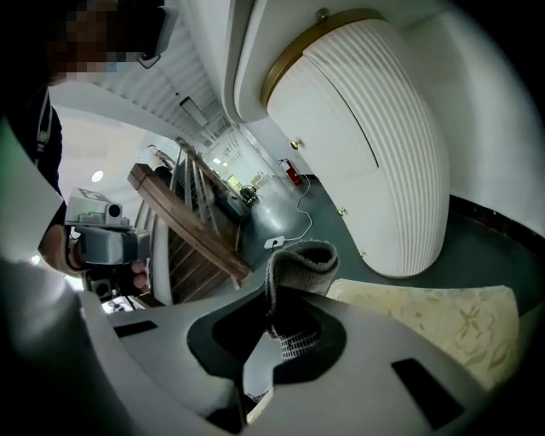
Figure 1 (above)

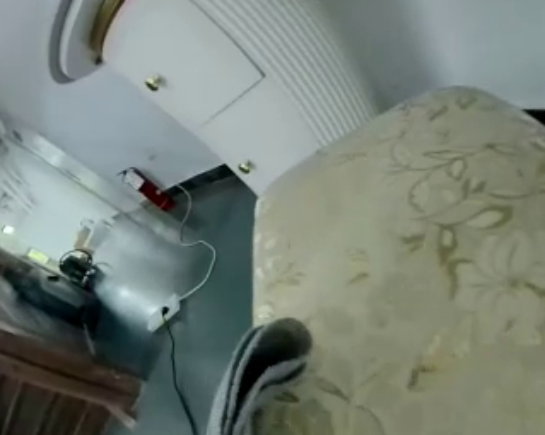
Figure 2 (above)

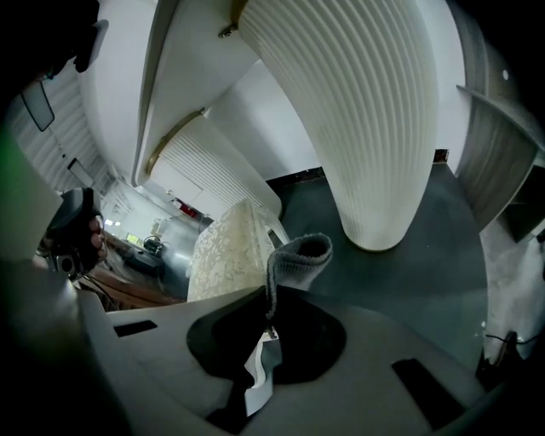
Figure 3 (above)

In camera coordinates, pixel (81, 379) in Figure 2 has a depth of 657 millimeters.
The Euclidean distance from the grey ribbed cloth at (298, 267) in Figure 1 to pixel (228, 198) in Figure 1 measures 2282 millimeters.
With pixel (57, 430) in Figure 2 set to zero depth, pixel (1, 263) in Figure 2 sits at 911 millimeters.
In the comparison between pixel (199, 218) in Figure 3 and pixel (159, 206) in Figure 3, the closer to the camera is pixel (199, 218) in Figure 3.
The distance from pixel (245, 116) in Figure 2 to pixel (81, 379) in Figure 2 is 1012 millimeters.
